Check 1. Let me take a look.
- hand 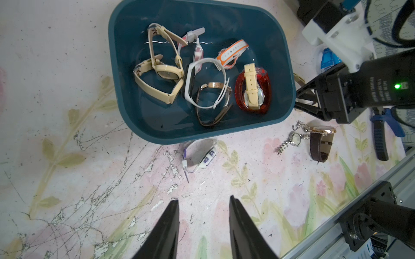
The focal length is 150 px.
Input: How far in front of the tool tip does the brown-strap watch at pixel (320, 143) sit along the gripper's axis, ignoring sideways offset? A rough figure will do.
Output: 180 millimetres from the fingertips.
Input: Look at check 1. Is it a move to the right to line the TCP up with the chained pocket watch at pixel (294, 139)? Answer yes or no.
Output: yes
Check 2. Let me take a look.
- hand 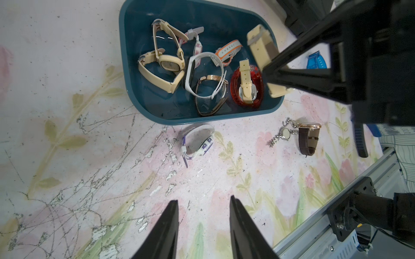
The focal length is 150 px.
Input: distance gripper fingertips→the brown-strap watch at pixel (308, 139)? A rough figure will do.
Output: My estimate: 348 millimetres.
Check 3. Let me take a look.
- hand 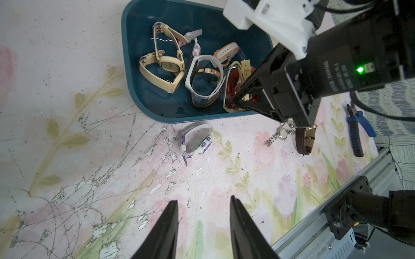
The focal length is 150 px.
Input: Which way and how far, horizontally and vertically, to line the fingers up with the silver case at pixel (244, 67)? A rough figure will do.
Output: Adjust 68 millimetres right and 60 millimetres up.
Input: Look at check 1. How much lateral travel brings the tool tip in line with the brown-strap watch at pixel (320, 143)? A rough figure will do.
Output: 230 millimetres right, approximately.
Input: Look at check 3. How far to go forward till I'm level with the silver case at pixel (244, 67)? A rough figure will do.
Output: 199 millimetres in the pointing direction.
